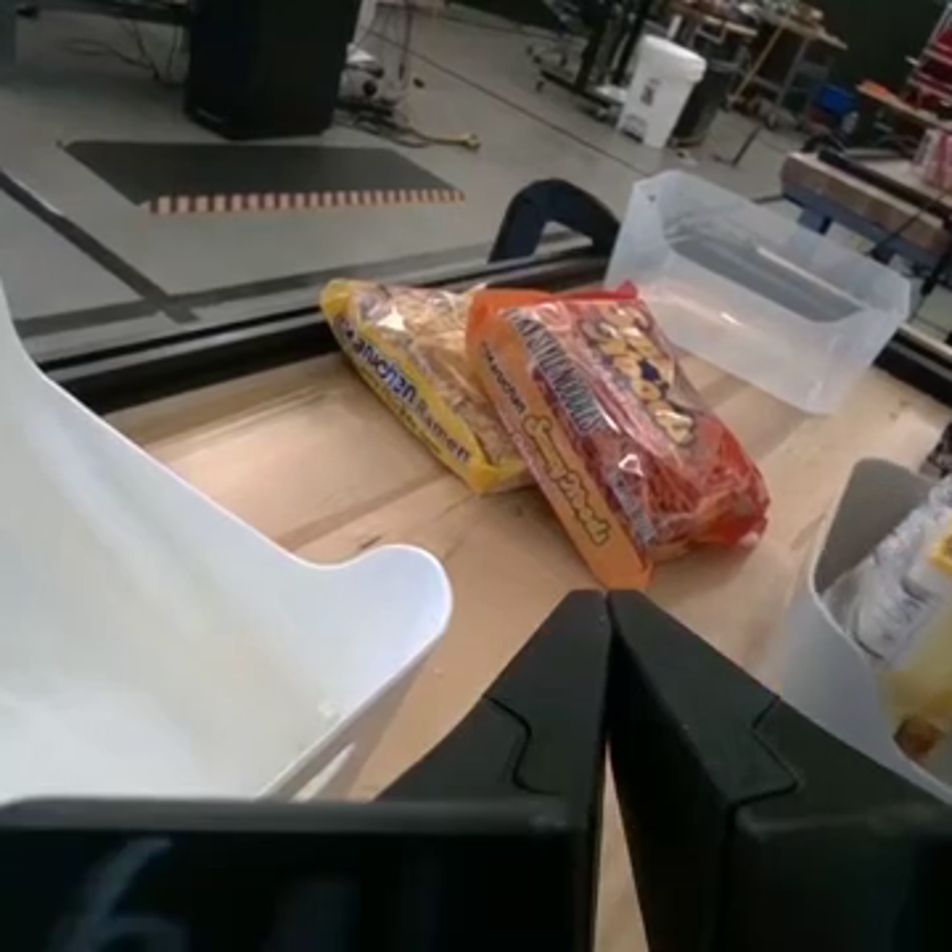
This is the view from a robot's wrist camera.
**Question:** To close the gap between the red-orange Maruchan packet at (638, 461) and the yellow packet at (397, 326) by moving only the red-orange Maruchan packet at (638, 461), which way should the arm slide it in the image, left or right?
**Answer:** left

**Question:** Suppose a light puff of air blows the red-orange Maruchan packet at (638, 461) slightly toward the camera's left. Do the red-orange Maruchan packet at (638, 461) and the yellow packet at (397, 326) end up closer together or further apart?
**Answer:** closer together

